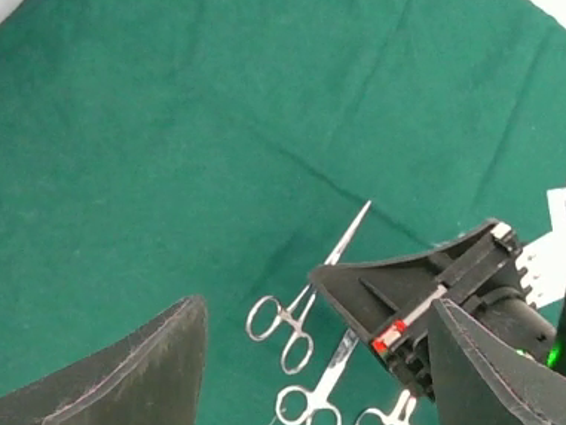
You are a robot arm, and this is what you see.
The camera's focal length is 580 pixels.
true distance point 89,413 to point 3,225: 37.4 centimetres
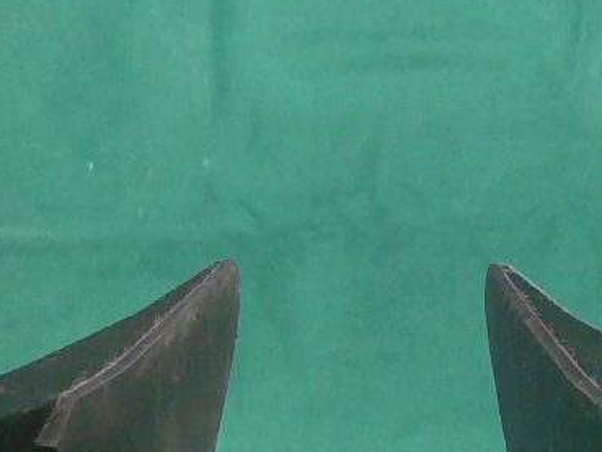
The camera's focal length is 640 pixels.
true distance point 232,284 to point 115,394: 6.1 centimetres
